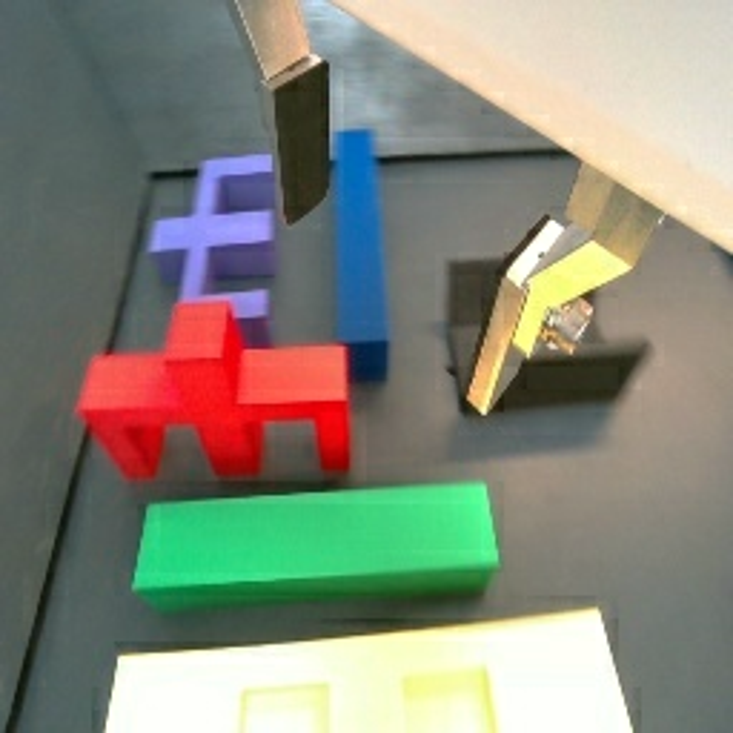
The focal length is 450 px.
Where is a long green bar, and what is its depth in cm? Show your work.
Location: (436, 539)
Endpoints: (139, 557), (494, 535)
Span in the image = √((494 − 139)² + (557 − 535)²) = 356 px
True span ≈ 19.7 cm
Depth = focal length × true span ÷ span in the image = 450 × 19.7 ÷ 356 = 24.9 cm
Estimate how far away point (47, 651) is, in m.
0.259
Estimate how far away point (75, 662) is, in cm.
25.6
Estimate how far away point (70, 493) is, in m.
0.303
